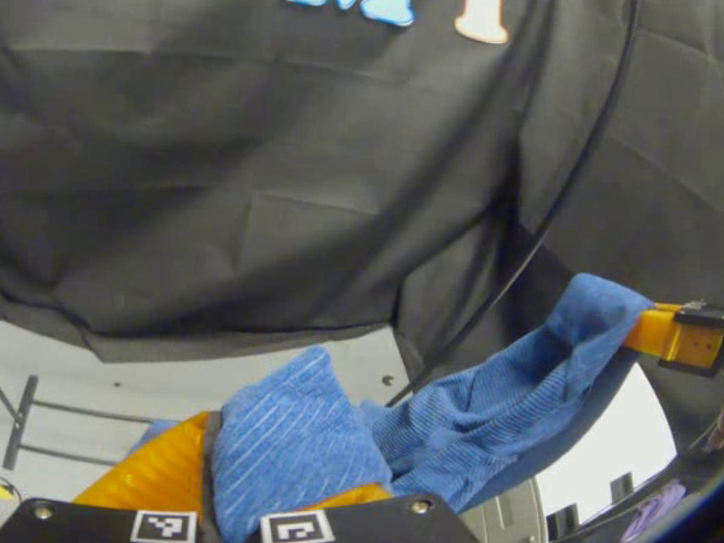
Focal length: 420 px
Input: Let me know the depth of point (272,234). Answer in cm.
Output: 98.0 cm
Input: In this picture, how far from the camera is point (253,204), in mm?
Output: 911 mm
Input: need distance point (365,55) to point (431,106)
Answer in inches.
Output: 8.6 in
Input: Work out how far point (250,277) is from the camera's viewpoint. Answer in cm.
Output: 104.5 cm
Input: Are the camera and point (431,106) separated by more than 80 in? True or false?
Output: False
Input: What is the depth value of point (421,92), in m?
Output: 0.874 m
